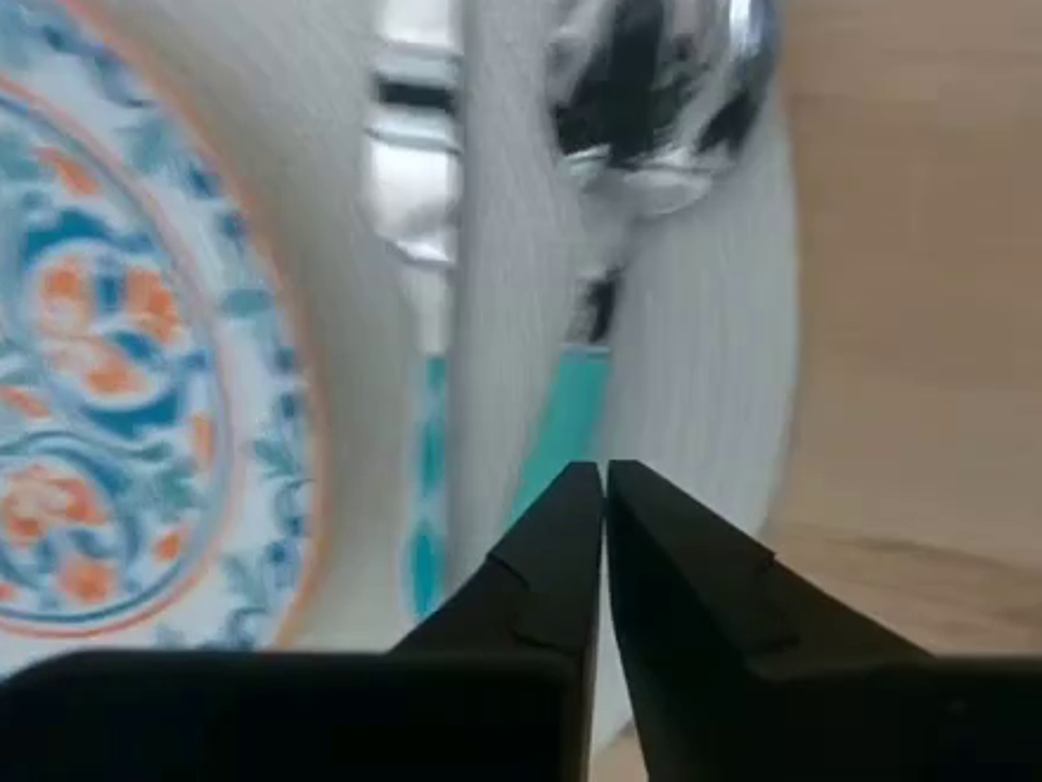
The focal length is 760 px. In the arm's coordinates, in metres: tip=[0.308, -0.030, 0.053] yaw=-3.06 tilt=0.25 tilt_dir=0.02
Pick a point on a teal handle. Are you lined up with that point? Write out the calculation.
Teal handle: pixel (576, 399)
Going straight down, the gripper lands at: (638, 365)
Error right in the image ≈ -0.012 m
Error up in the image ≈ -0.006 m
Image right, in the arm's axes = (cos(yaw), sin(yaw)) = (cos(-3.06), sin(-3.06)) = (-0.997, -0.082)
Image up, in the arm's axes = (-sin(yaw), cos(yaw)) = (0.082, -0.997)
Move = error right * image right + error up * image up = -0.012 * (-0.997, -0.082) + (-0.006) * (0.082, -0.997) = (0.011, 0.007) m
Goal = tip + move = (0.308, -0.030) + (0.011, 0.007) = (0.319, -0.023) m
Length of the move = sqrt(0.011^2 + 0.007^2) = 0.013 m
Lined up (within 0.02 m)? 0.013 < 0.02, so yes
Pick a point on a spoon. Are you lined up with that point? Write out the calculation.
Spoon: pixel (666, 36)
Going straight down, the gripper lands at: (638, 365)
Error right in the image ≈ 0.003 m
Error up in the image ≈ 0.063 m
Image right, in the arm's axes = (cos(yaw), sin(yaw)) = (cos(-3.06), sin(-3.06)) = (-0.997, -0.082)
Image up, in the arm's axes = (-sin(yaw), cos(yaw)) = (0.082, -0.997)
Move = error right * image right + error up * image up = 0.003 * (-0.997, -0.082) + 0.063 * (0.082, -0.997) = (0.002, -0.063) m
Goal = tip + move = (0.308, -0.030) + (0.002, -0.063) = (0.310, -0.093) m
Length of the move = sqrt(0.002^2 + (-0.063)^2) = 0.063 m
Lined up (within 0.02 m)? 0.063 >= 0.02, so no
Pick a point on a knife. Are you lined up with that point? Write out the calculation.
Knife: pixel (413, 157)
Going straight down, the gripper lands at: (638, 365)
Error right in the image ≈ -0.046 m
Error up in the image ≈ 0.042 m
Image right, in the arm's axes = (cos(yaw), sin(yaw)) = (cos(-3.06), sin(-3.06)) = (-0.997, -0.082)
Image up, in the arm's axes = (-sin(yaw), cos(yaw)) = (0.082, -0.997)
Move = error right * image right + error up * image up = -0.046 * (-0.997, -0.082) + 0.042 * (0.082, -0.997) = (0.049, -0.038) m
Goal = tip + move = (0.308, -0.030) + (0.049, -0.038) = (0.357, -0.068) m
Length of the move = sqrt(0.049^2 + (-0.038)^2) = 0.062 m
Lined up (within 0.02 m)? 0.062 >= 0.02, so no
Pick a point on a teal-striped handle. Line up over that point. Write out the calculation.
Teal-striped handle: pixel (429, 531)
Going straight down, the gripper lands at: (638, 365)
Error right in the image ≈ -0.043 m
Error up in the image ≈ -0.040 m
Image right, in the arm's axes = (cos(yaw), sin(yaw)) = (cos(-3.06), sin(-3.06)) = (-0.997, -0.082)
Image up, in the arm's axes = (-sin(yaw), cos(yaw)) = (0.082, -0.997)
Move = error right * image right + error up * image up = -0.043 * (-0.997, -0.082) + (-0.040) * (0.082, -0.997) = (0.040, 0.043) m
Goal = tip + move = (0.308, -0.030) + (0.040, 0.043) = (0.348, 0.013) m
Length of the move = sqrt(0.040^2 + 0.043^2) = 0.059 m
Lined up already (within 0.02 m)? 0.059 >= 0.02, so no
